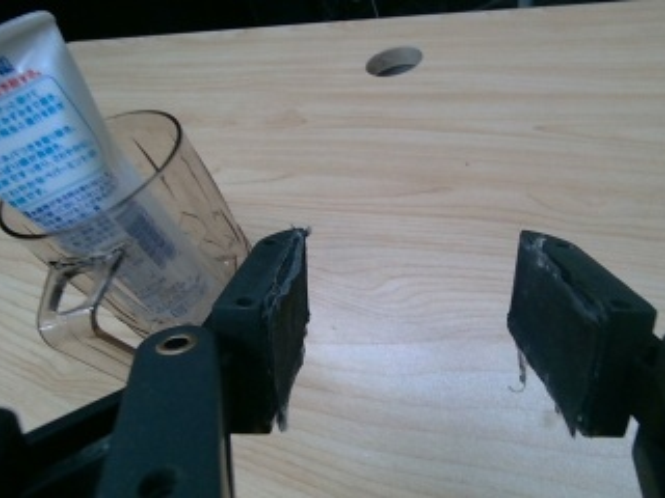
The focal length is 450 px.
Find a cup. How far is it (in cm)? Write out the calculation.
Location: (148, 258)
Endpoints: (42, 301), (210, 180)
Span in pixels = sqrt((210 - 42)^2 + (301 - 180)^2) = 207 px
Physical span: about 7.8 cm
Distance = focal length * physical span / span in pixels = 450 * 7.8 / 207 = 17.0 cm
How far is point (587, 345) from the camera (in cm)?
7.5
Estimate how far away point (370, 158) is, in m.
0.307
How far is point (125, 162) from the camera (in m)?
0.170
